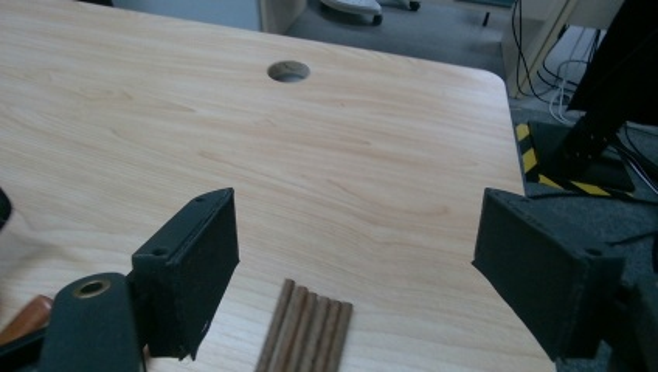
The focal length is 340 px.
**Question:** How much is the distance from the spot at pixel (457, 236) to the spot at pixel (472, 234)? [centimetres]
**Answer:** 1.3 centimetres

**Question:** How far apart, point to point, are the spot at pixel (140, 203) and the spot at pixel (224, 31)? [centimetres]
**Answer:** 29.7 centimetres

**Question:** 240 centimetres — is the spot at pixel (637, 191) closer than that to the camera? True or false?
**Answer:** true

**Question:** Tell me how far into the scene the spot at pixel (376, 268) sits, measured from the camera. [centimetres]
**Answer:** 22.9 centimetres

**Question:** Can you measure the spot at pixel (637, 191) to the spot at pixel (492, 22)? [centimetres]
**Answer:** 130.2 centimetres

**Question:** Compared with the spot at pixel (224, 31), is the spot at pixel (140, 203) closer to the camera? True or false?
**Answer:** true

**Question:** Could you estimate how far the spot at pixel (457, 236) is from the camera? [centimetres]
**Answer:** 24.9 centimetres

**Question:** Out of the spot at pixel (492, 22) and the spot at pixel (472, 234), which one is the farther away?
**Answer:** the spot at pixel (492, 22)

